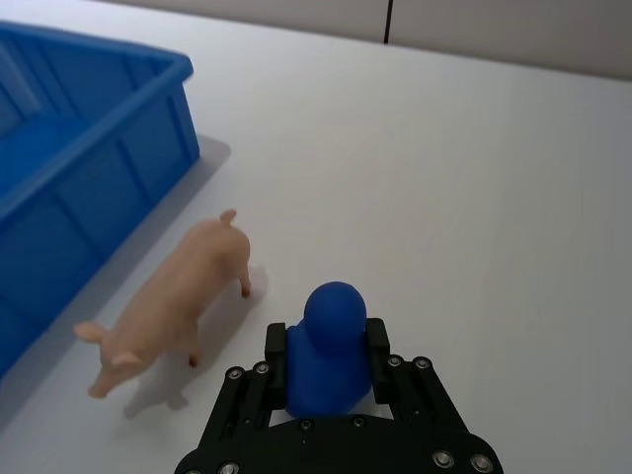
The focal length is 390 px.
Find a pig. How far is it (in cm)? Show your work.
Position in the image: (176, 299)
Edges: (94, 381), (250, 249)
Span in pixels = √((250 - 94)² + (381 - 249)²) = 204 px
Real span ≈ 8.6 cm
Depth = focal length × real span / span in pixels = 390 × 8.6 / 204 = 16.4 cm
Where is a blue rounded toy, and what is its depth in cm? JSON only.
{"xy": [333, 314], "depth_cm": 15.7}
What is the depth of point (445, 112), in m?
0.327
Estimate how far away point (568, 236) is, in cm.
23.8
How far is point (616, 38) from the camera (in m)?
0.340
